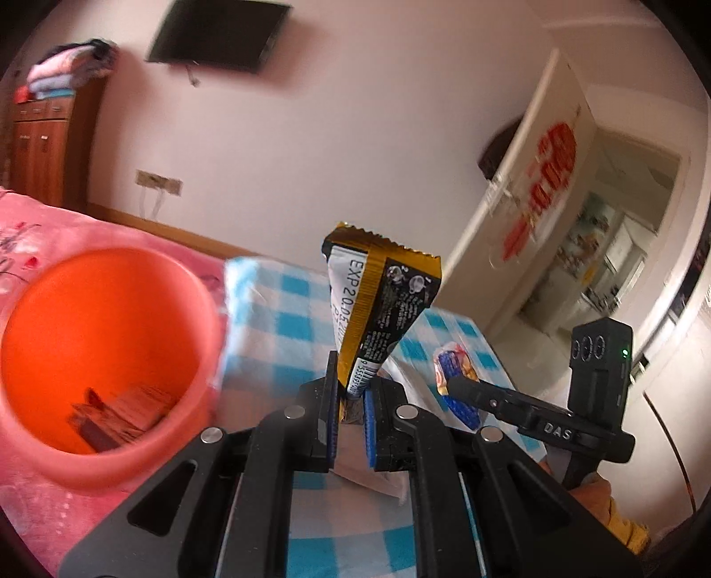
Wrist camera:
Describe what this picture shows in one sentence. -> A black gripper holds up a small foil packet in a room with an orange bowl, a blue-and-white checked cloth, a wall-mounted screen and an open door with a red decoration, while a second gripper device marked DAS is visible on the right.
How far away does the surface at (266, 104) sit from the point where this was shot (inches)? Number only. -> 44
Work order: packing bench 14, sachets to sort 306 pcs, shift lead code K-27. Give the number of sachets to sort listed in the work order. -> 306 pcs
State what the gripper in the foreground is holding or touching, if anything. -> It is holding a black-and-gold foil packet with a printed white panel.
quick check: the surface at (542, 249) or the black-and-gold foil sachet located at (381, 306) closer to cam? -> black-and-gold foil sachet located at (381, 306)
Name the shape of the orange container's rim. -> Round
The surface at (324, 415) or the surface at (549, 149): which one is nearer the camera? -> surface at (324, 415)
